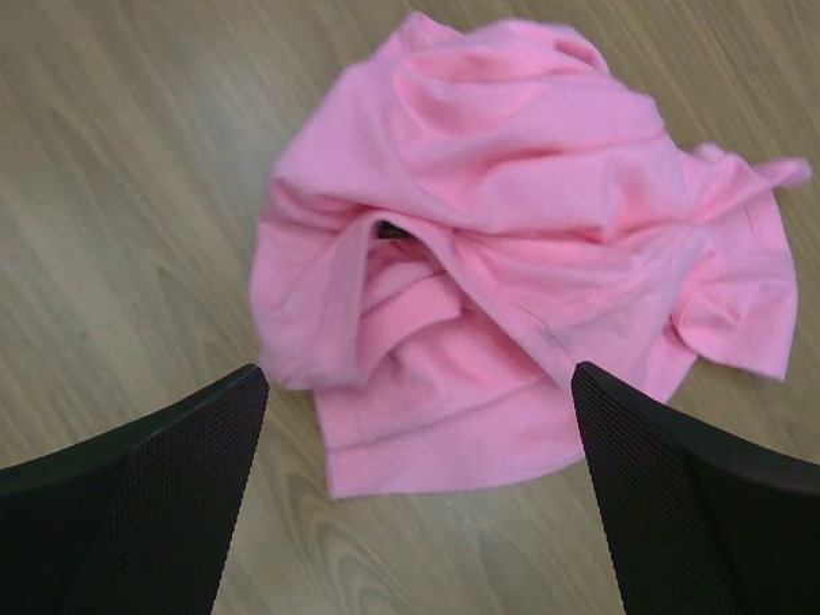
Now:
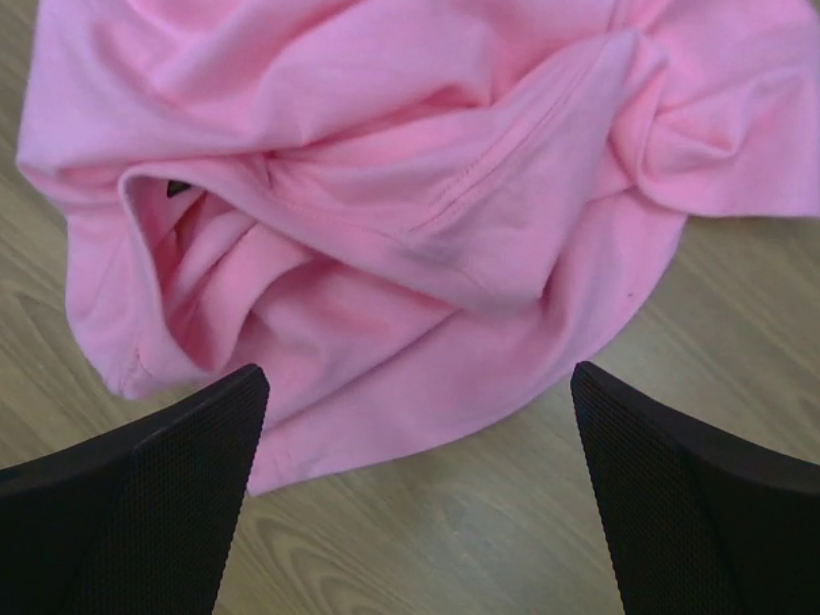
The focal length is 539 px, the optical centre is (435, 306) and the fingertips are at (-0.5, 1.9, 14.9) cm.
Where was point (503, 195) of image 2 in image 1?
[621, 311]
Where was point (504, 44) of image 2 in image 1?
[626, 209]
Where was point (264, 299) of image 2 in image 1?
[405, 336]
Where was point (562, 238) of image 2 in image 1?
[642, 352]
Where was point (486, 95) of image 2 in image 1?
[607, 238]
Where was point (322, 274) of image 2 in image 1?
[450, 331]
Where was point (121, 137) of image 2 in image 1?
[383, 189]
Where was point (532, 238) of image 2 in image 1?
[626, 346]
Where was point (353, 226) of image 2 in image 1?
[507, 300]
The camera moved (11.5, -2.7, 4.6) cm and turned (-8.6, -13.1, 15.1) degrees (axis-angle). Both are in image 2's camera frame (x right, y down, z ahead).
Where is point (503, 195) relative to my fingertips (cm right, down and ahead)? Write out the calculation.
Same point in image 1: (621, 311)
Lens distortion: small
With the camera's turn undone = (621, 311) rotated by (8.6, 13.1, -15.1) degrees = (760, 153)
Parallax in x = 760 - 503 = 257 px
Pixels from centre = 760 - 435 = 325 px
Depth = (focal length × move right - pixels from centre × move ahead) / parallax = (539 × 11.5 - 325 × 4.6) / 257 = (6198.5 - 1495) / 257 = 4703.5 / 257 = 18.3 cm
Right of the camera = (x - centre x) × depth / focal length = (503 - 435) × 18.3 / 539 = 2.3 cm
Down from the camera = (y - centre y) × depth / focal length = (195 - 306) × 18.3 / 539 = -3.8 cm
From the fingertips = (right, down, depth) - fingertips = (2.3, -3.8, 18.3) - (-0.5, 1.9, 14.9) = (2.8, -5.7, 3.4) cm
Between the fingers? no
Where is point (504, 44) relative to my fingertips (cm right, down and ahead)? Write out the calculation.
Same point in image 1: (626, 209)
Lens distortion: small
With the camera's turn undone = (626, 209) rotated by (8.6, 13.1, -15.1) degrees = (742, 33)
Parallax in x = 742 - 504 = 238 px
Pixels from centre = 742 - 435 = 307 px
Depth = (focal length × move right - pixels from centre × move ahead) / parallax = (539 × 11.5 - 307 × 4.6) / 238 = (6198.5 - 1412.2) / 238 = 4786.3 / 238 = 20.1 cm
Right of the camera = (x - centre x) × depth / focal length = (504 - 435) × 20.1 / 539 = 2.6 cm
Down from the camera = (y - centre y) × depth / focal length = (44 - 306) × 20.1 / 539 = -9.8 cm
From the fingertips = (right, down, depth) - fingertips = (2.6, -9.8, 20.1) - (-0.5, 1.9, 14.9) = (3.1, -11.7, 5.2) cm
Between the fingers? no
